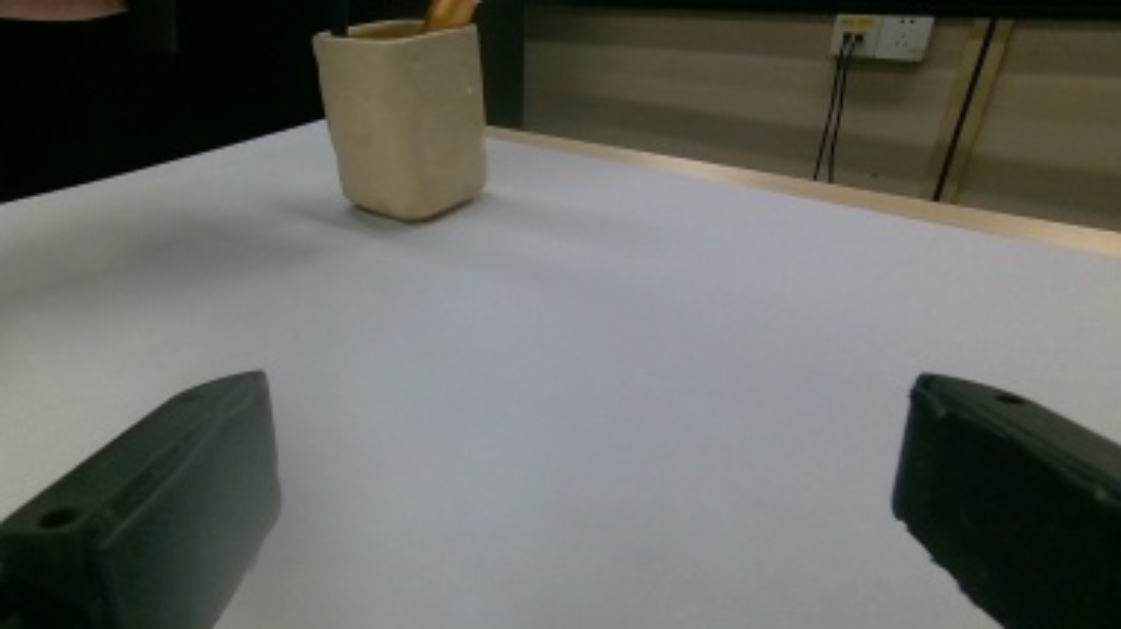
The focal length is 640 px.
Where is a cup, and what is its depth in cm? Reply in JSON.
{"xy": [399, 74], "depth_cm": 35.4}
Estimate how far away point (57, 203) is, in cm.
47.4
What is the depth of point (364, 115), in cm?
37.4
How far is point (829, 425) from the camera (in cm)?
22.7
